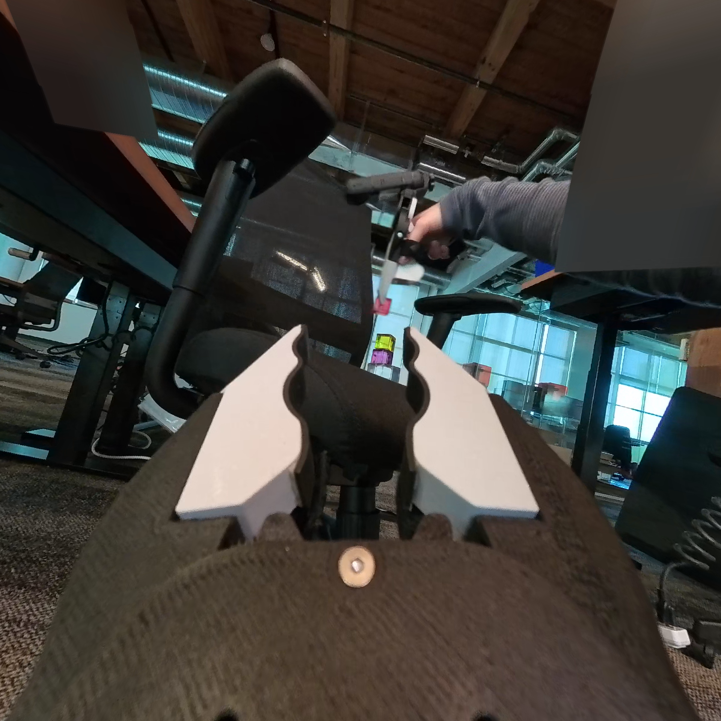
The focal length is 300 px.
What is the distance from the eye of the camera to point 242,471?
7.0 cm

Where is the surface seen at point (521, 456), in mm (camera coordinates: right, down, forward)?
(39, 23, 74)

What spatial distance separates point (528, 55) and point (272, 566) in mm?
3828

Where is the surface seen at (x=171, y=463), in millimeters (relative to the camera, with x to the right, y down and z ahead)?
(-45, 24, 72)

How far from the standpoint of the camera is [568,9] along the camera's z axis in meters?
2.20

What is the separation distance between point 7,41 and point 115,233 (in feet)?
0.80

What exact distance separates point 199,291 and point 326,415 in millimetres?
284

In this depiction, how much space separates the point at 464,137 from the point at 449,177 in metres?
0.49

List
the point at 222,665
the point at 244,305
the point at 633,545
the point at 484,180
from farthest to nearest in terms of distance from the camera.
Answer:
1. the point at 633,545
2. the point at 244,305
3. the point at 484,180
4. the point at 222,665

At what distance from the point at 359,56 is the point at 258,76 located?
3.62 metres

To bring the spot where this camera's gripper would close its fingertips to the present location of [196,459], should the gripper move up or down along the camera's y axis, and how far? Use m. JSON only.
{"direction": "down", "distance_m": 0.039}

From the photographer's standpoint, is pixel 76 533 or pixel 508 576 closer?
pixel 508 576

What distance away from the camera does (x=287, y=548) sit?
0.05 meters

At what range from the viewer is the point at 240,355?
0.964 ft

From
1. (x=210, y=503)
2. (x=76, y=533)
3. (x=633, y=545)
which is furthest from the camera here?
(x=633, y=545)

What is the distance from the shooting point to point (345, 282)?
797 mm

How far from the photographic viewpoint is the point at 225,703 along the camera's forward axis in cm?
3.7

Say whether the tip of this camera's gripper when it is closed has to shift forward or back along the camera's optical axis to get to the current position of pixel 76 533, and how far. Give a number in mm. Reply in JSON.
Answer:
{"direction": "forward", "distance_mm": 506}

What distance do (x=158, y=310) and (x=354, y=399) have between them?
4.014ft

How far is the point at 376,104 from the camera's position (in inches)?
126.49

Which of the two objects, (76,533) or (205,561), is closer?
(205,561)

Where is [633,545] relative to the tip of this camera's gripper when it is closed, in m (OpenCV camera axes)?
(1.255, 0.863, 1.237)

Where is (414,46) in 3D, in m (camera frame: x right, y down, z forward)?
(0.468, -2.746, 2.648)

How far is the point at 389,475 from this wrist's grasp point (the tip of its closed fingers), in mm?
351

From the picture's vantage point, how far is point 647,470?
1467mm

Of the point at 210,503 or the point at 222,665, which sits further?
the point at 210,503

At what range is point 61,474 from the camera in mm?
893
